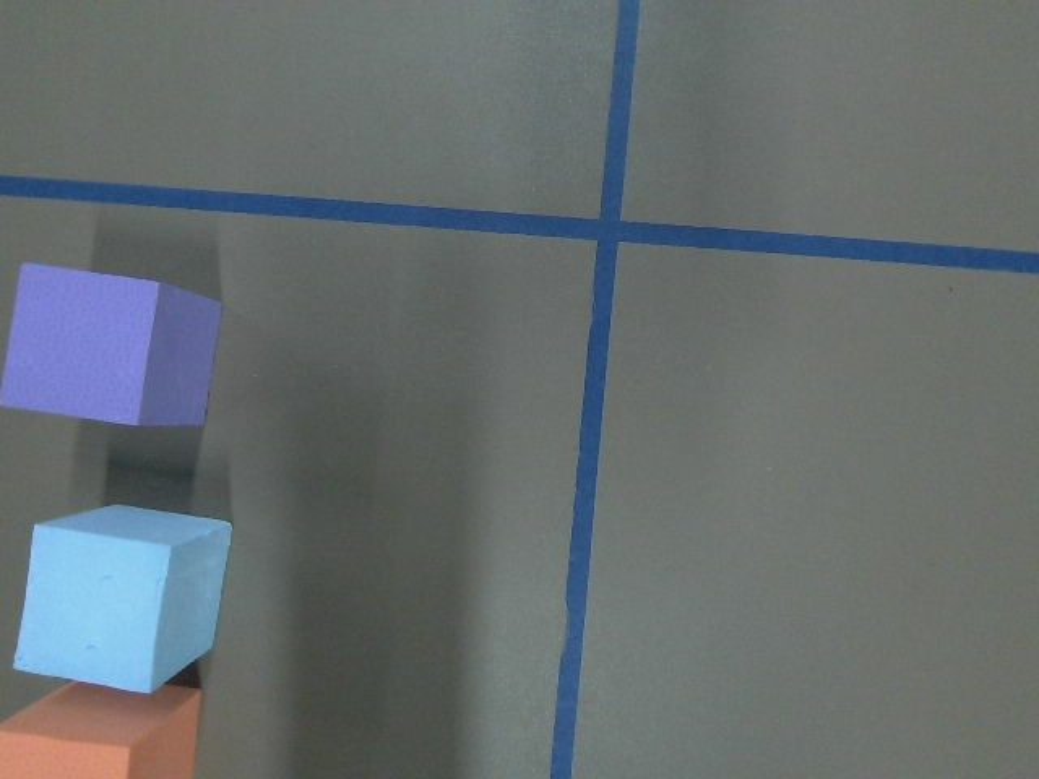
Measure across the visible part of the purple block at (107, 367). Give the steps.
Actual span ≈ 5.9 cm
Edge pixels: (100, 419), (121, 277)
Span in the image = √((121 - 100)² + (419 - 277)²) = 144 px
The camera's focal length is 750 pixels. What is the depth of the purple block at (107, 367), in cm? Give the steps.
Distance from the camera = focal length × actual span / span in the image = 750 × 5.9 / 144 = 30.7 cm
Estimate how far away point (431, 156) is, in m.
0.364
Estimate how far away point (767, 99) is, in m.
0.357
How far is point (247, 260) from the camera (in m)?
0.367
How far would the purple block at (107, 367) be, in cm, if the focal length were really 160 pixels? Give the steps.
Distance from the camera = focal length × actual span / span in the image = 160 × 5.9 / 144 = 6.6 cm
